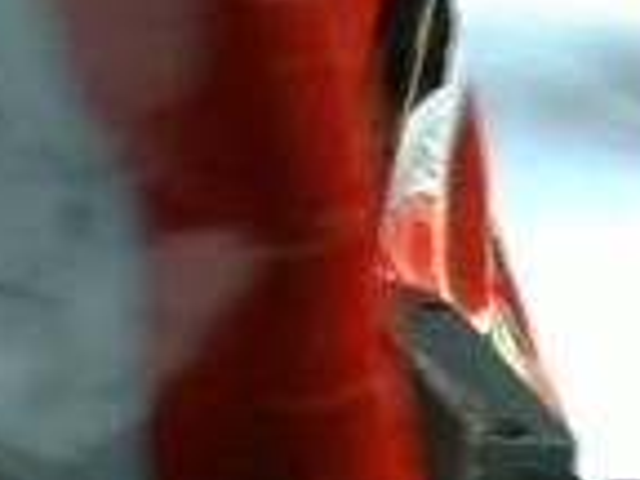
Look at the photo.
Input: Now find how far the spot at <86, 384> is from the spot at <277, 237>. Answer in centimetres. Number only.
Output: 1.6
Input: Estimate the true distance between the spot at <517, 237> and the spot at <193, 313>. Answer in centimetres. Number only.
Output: 23.1
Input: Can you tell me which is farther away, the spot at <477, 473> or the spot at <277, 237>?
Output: spot at <477, 473>
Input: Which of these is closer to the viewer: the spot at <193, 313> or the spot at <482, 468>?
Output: spot at <193, 313>
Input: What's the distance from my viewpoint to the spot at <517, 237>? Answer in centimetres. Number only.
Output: 27.9
